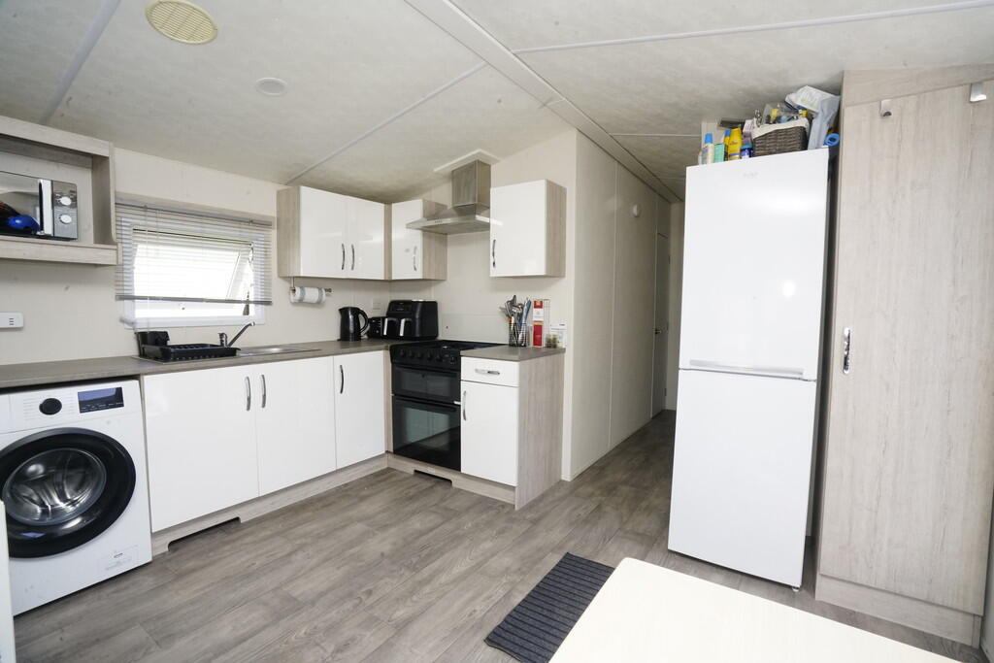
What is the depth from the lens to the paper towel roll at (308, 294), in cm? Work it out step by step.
Opposite edges: (289, 294), (326, 296)
Physical size across the view ≈ 26.8 cm
Size in pixels = √((326 - 289)² + (296 - 294)²) = 37 px
Focal length ≈ 440 px
Distance = focal length × physical size / size in pixels = 440 × 26.8 / 37 = 318.7 cm
